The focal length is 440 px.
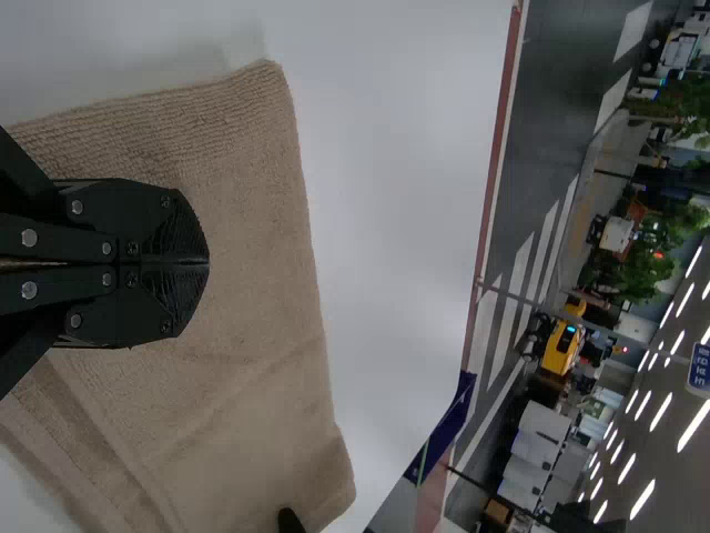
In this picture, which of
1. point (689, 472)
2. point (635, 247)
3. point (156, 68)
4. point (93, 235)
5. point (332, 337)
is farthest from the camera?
point (635, 247)

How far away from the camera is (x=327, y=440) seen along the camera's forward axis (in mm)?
452

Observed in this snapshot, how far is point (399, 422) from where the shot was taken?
645 mm

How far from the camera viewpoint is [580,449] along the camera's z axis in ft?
27.682

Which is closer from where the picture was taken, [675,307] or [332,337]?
[332,337]

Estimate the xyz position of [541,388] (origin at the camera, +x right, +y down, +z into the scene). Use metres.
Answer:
(3.885, 2.607, 8.970)

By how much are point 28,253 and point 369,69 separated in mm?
262

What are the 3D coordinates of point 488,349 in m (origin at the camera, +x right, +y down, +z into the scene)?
(1.569, 1.016, 5.079)

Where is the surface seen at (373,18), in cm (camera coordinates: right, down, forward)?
(1.4, -17.3, 30.7)

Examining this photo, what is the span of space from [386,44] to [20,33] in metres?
0.239

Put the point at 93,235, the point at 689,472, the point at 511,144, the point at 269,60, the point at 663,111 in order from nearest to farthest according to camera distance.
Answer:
the point at 93,235 < the point at 269,60 < the point at 511,144 < the point at 689,472 < the point at 663,111

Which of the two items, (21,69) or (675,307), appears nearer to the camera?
(21,69)

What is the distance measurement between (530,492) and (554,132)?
21.443 ft

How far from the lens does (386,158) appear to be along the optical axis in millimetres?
381

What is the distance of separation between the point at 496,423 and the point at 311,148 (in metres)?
7.912

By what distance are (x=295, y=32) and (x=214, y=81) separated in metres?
0.066

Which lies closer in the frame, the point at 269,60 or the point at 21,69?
the point at 21,69

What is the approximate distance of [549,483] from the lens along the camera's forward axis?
26.496 feet

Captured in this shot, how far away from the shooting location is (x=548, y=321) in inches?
276.14

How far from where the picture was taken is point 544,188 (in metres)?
4.589

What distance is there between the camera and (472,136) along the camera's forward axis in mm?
511

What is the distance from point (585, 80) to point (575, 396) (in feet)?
23.508

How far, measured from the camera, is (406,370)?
59.4 centimetres
